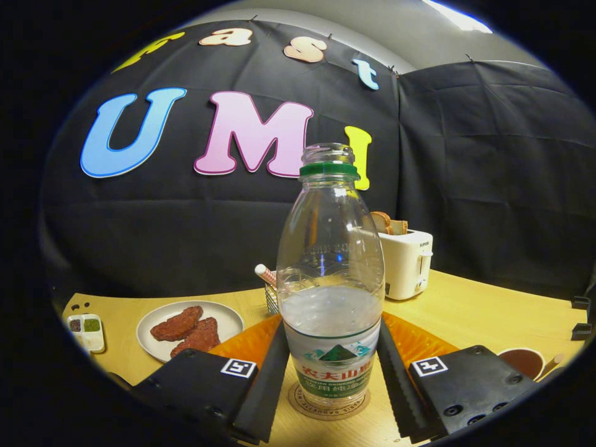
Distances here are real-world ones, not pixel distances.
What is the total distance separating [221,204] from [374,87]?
0.980m

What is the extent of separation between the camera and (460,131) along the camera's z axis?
0.659 metres

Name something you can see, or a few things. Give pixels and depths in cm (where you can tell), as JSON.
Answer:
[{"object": "white toaster", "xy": [406, 264], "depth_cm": 36.2}, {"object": "orange mat", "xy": [424, 341], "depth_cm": 7.5}, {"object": "dark-filled cup", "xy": [523, 361]}, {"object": "bottle", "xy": [331, 292], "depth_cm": 8.8}, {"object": "round coaster", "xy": [329, 405]}, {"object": "wooden counter", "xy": [492, 310], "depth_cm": 24.5}]

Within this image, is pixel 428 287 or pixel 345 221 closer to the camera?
pixel 345 221

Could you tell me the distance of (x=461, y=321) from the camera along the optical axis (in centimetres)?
24.7

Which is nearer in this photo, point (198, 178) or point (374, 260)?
point (374, 260)

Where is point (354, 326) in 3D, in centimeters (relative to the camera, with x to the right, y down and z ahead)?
(2.5, 5.7, 8.4)

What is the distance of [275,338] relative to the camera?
0.102 m

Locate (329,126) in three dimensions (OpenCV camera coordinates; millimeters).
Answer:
(97, -399, 645)

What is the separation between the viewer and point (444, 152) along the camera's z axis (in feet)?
2.441

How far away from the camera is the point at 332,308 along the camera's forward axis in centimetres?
8.7

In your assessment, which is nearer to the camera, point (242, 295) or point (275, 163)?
point (242, 295)

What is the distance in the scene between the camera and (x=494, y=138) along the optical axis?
0.520 m

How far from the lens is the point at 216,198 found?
47.4cm

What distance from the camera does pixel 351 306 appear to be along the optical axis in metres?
0.086

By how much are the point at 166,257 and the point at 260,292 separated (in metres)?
0.260

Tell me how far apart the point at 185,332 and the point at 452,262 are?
3.394 feet

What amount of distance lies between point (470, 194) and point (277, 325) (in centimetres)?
97.7
